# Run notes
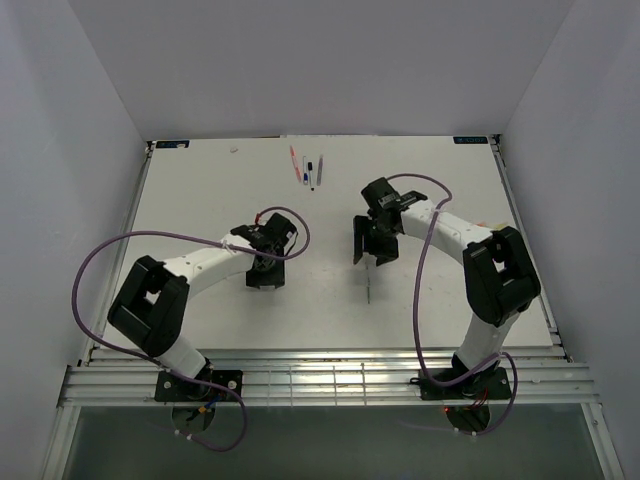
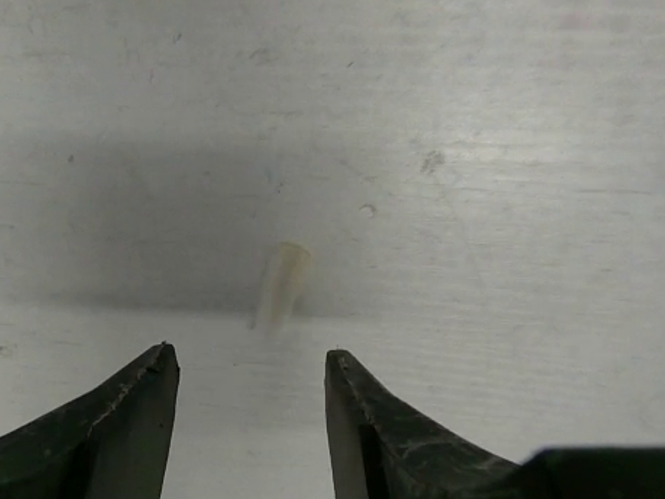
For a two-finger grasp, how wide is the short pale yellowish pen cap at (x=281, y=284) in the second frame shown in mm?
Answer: 12 millimeters
